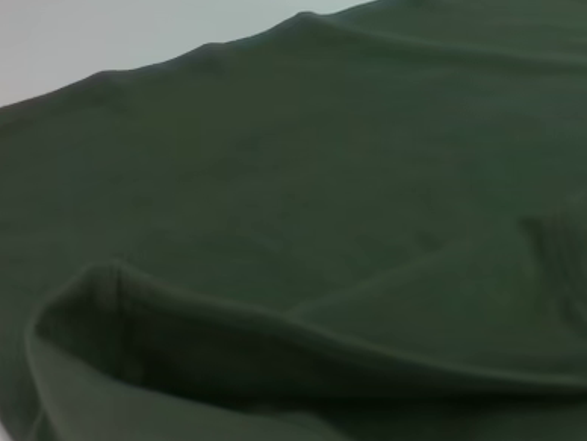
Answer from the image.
3D distance between the point at (386, 406) and the point at (439, 349): 3 cm
camera depth of the point at (372, 403): 29 cm
depth to the point at (176, 31): 57 cm
